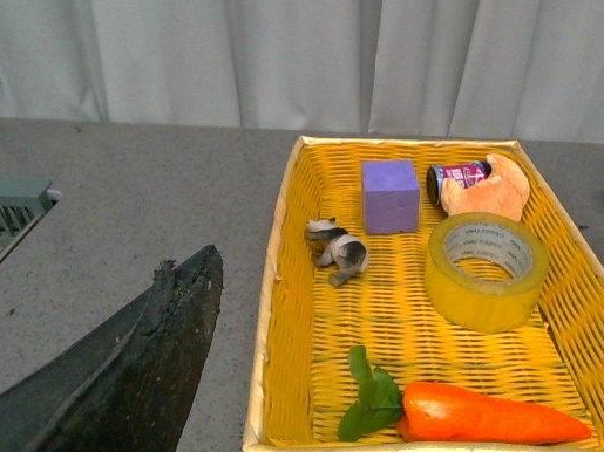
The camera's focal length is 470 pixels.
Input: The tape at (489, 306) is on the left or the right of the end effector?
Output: Right.
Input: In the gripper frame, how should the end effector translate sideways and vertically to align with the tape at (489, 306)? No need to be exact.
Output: Right by 9 centimeters / down by 23 centimeters.
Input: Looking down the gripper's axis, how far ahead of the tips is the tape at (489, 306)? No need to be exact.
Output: Roughly 21 centimeters.
